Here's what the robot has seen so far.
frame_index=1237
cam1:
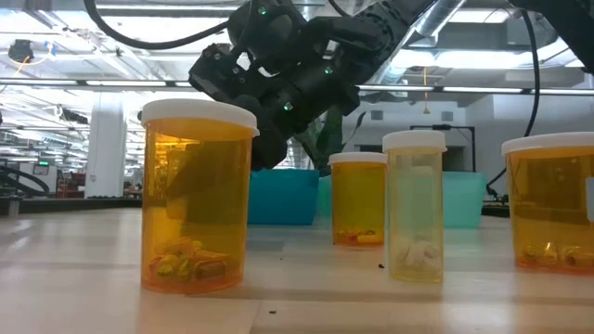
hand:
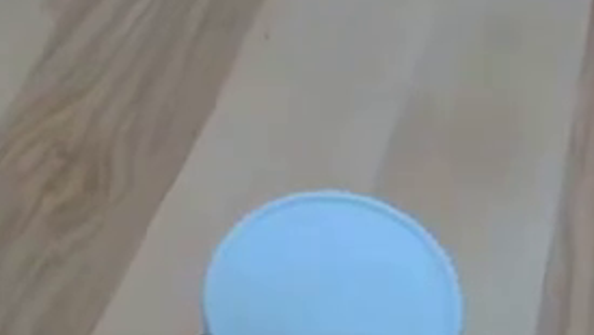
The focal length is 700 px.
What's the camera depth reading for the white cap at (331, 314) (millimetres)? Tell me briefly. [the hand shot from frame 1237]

68 millimeters from the camera.

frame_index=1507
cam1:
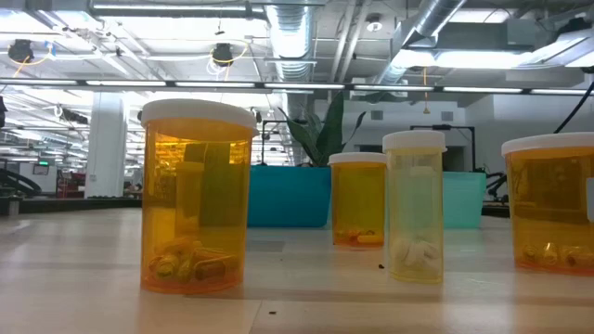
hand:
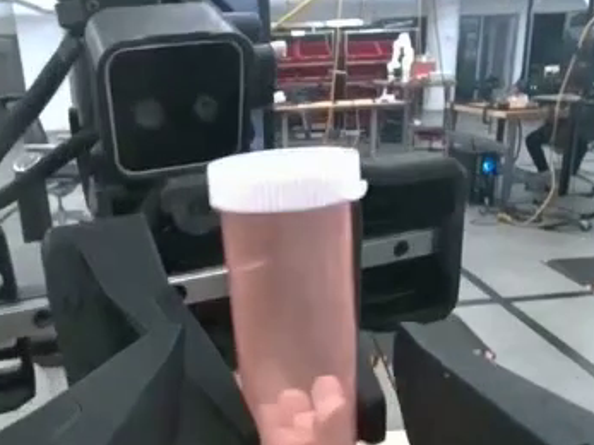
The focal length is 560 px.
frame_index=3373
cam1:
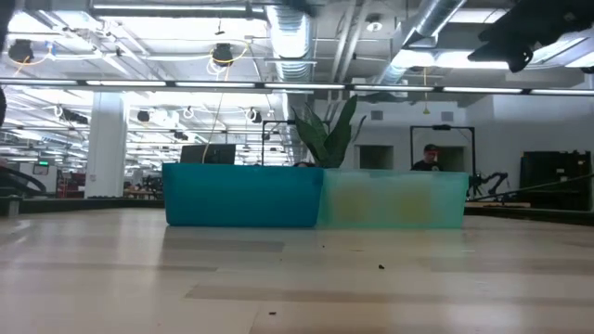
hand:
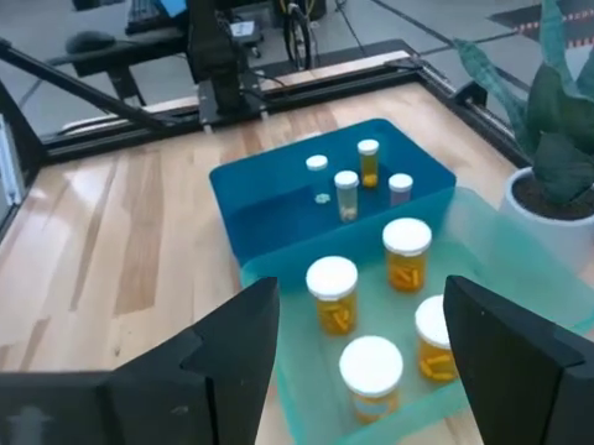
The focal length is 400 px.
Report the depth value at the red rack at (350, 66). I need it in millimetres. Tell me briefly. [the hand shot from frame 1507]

About 5581 millimeters from the camera.

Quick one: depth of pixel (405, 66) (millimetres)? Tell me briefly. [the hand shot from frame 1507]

5606 millimeters or so.

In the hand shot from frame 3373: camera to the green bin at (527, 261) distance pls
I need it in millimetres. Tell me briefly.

The green bin at (527, 261) sits about 364 millimeters away.

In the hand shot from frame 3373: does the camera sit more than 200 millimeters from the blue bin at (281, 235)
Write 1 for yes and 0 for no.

1

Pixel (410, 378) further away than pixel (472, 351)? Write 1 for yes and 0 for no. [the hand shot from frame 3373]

1

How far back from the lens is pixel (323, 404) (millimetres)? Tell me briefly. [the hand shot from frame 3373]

Close to 336 millimeters.

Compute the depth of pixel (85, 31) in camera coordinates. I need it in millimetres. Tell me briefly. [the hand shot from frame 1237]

Approximately 169 millimeters.

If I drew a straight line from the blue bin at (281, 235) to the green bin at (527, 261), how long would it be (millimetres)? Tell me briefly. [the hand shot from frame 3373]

My estimate is 279 millimeters.

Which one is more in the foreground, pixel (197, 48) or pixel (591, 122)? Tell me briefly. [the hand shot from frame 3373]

Pixel (591, 122), I think.

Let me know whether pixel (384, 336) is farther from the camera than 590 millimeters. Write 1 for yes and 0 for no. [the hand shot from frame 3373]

0

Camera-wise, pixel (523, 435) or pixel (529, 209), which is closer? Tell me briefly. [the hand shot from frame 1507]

Pixel (523, 435) sits closer.

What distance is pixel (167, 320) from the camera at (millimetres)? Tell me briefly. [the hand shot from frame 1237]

It's about 130 millimeters away.

